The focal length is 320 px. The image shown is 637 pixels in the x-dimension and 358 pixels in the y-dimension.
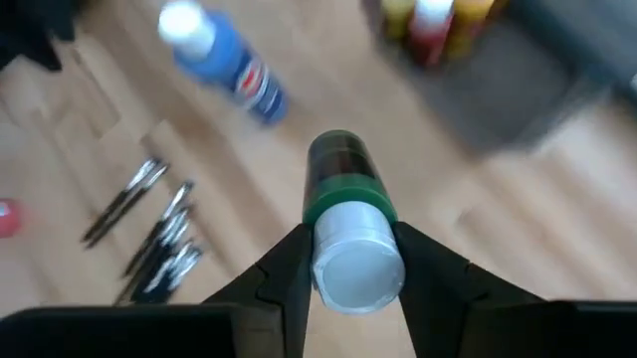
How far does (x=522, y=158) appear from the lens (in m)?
0.312

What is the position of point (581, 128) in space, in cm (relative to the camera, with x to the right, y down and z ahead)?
(24.4, -5.0, 30.5)

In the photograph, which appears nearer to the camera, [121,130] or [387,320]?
[387,320]

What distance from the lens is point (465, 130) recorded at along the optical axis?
32.4 cm

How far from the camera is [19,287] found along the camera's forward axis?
393mm

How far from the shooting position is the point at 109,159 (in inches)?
15.45

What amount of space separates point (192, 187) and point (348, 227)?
0.320 metres

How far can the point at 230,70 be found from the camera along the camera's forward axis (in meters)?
0.239

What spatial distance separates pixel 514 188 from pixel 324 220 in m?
0.278

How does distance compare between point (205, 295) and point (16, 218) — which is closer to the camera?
point (205, 295)

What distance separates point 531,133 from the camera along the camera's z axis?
313mm

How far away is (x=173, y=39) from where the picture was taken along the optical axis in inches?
8.09

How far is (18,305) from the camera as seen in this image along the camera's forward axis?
1.279 ft

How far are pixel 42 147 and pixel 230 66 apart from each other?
13.64 inches

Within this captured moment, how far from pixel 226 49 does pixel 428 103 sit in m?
0.206

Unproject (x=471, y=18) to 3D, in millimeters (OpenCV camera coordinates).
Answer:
(124, -139, 273)

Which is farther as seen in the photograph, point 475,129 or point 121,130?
point 121,130

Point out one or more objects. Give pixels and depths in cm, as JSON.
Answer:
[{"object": "dark green bottle", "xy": [339, 163], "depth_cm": 12.7}]
